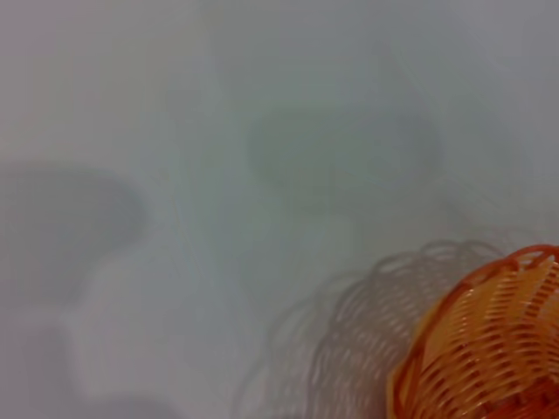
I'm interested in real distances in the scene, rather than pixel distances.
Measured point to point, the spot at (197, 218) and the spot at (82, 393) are 74 mm apart.
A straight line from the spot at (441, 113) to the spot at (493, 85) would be 57 mm long.
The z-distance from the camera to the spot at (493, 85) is 332 mm.
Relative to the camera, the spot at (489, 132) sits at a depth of 317 mm.
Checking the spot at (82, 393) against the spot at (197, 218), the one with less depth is the spot at (82, 393).
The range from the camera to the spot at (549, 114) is 352 mm.
